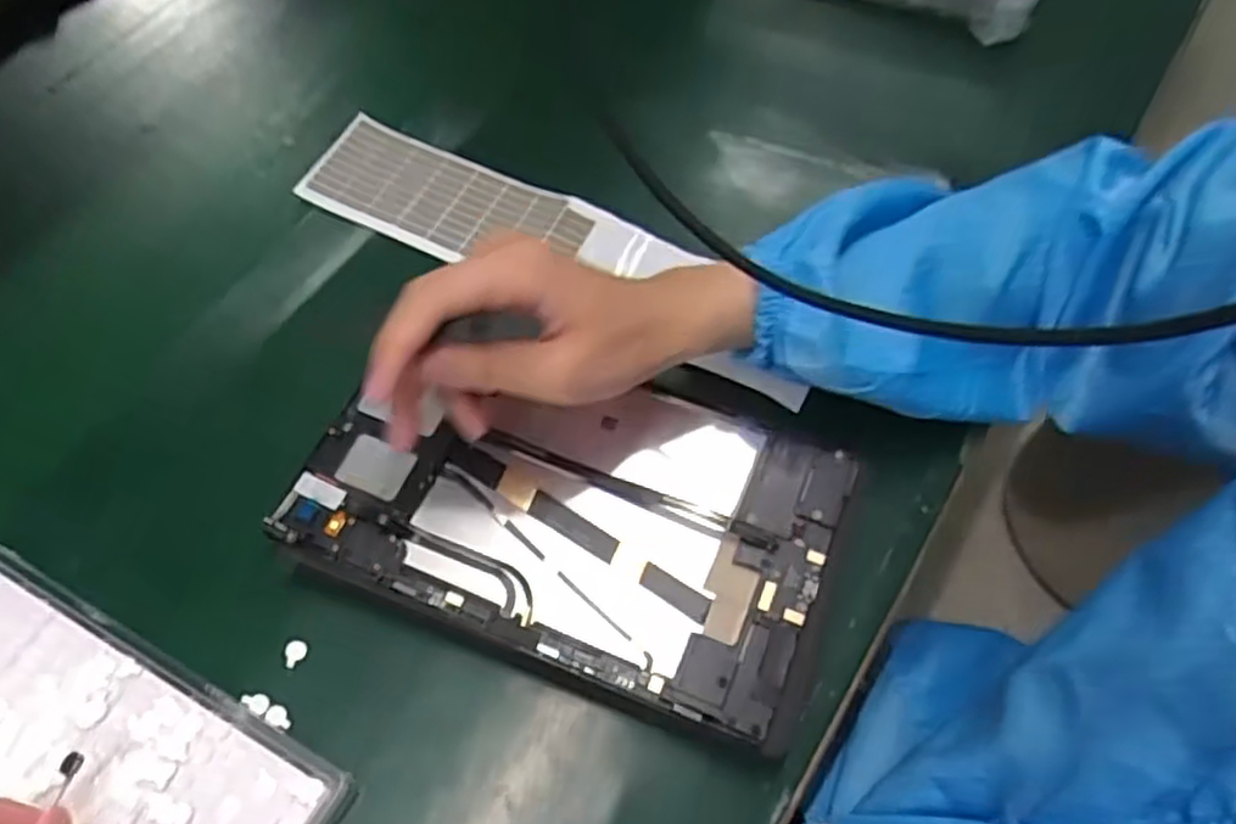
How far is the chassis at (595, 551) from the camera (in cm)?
39.5
